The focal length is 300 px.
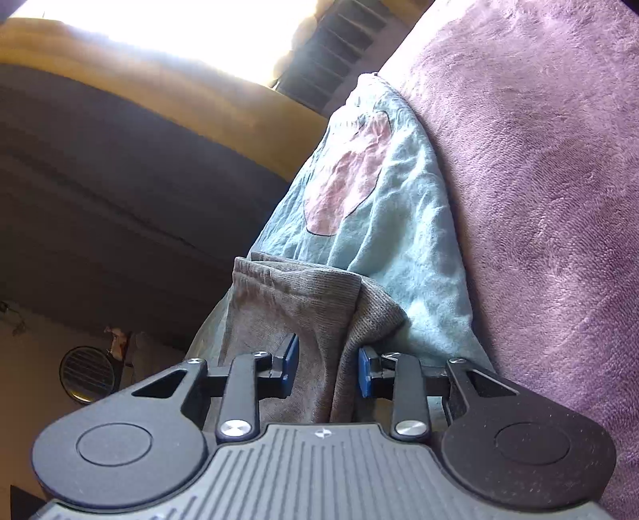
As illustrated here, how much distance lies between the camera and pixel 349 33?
816mm

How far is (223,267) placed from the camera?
51.69 inches

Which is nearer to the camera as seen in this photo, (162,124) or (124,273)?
(162,124)

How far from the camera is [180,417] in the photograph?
0.056 m

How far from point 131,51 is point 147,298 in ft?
4.123

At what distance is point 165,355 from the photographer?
1.444 m

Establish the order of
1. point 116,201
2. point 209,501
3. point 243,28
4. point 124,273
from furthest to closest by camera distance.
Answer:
point 124,273, point 116,201, point 243,28, point 209,501

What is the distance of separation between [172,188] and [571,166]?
120.6 centimetres

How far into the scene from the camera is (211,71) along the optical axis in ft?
2.628

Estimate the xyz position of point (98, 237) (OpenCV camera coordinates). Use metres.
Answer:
(-1.063, -0.148, 1.091)

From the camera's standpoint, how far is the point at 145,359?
1320mm

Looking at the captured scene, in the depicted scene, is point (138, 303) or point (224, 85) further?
point (138, 303)

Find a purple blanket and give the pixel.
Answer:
[539,180]

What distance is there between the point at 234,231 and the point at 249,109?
509 millimetres

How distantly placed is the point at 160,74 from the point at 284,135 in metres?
0.528

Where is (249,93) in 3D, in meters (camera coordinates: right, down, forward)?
(-0.268, -0.618, 0.893)

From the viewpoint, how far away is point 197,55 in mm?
790

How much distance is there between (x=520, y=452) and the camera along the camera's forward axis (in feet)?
0.137
